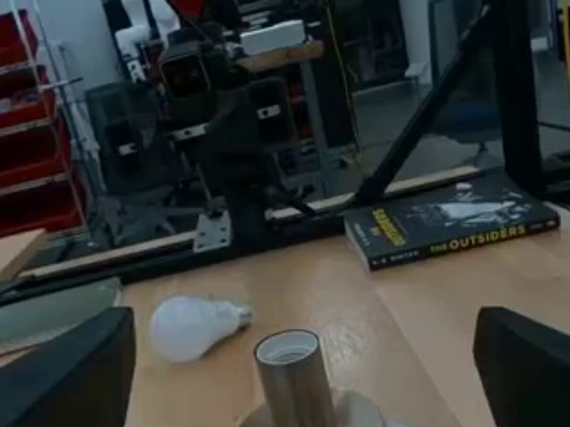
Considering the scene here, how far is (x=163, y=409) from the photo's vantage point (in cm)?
46.4

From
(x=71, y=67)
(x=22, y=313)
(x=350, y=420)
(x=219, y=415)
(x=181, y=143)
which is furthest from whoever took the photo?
(x=71, y=67)

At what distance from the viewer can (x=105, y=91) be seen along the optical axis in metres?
3.901

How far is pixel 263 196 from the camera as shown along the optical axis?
77.1 cm

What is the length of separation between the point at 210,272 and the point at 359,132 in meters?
3.533

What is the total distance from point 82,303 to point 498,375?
66.3 cm

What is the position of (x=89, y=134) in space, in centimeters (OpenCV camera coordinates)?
(-132.6, -53.1, 393.1)

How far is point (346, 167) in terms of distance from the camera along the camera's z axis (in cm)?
388.1

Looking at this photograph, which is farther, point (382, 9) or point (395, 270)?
point (382, 9)

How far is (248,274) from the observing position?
0.705 m

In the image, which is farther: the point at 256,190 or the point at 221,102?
the point at 256,190

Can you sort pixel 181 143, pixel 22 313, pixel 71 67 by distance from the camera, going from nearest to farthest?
pixel 181 143 → pixel 22 313 → pixel 71 67

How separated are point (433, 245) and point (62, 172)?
339.3 centimetres

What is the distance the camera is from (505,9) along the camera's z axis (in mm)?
707

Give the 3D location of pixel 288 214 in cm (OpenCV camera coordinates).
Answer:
(0.4, 0.2, 83.0)

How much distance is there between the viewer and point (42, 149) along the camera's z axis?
3662 mm

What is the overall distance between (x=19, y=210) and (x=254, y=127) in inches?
137.17

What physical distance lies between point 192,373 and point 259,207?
304 mm

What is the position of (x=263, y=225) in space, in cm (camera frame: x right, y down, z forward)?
(-3.0, 1.6, 77.2)

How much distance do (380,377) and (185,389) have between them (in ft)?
0.534

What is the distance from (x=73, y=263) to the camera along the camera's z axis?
847mm

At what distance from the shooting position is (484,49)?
76.1cm
